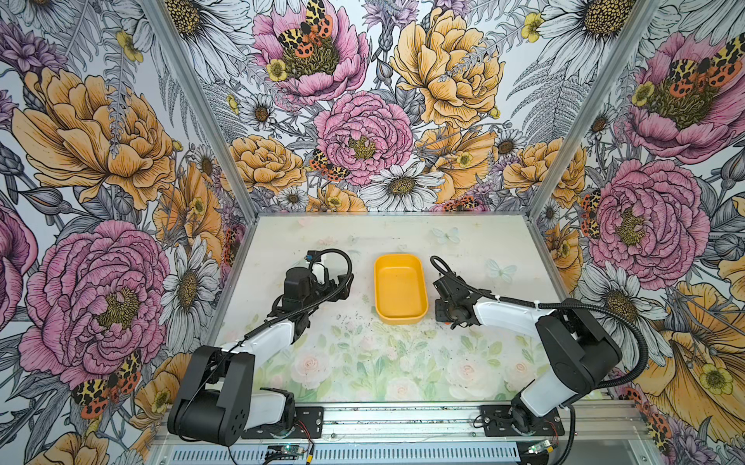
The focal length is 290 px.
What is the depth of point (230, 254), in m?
1.114
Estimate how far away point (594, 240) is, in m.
0.934
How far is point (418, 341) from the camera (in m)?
0.896
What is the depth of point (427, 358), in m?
0.863
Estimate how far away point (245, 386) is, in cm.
44.9
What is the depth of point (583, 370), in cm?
45.3
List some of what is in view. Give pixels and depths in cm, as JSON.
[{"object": "yellow plastic bin", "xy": [401, 294], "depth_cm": 99.6}, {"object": "aluminium front rail", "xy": [384, 422], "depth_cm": 76.9}]
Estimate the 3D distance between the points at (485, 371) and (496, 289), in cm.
28.7
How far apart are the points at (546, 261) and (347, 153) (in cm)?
85.0
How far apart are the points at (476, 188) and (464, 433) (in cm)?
84.4
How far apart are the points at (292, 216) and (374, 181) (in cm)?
39.3
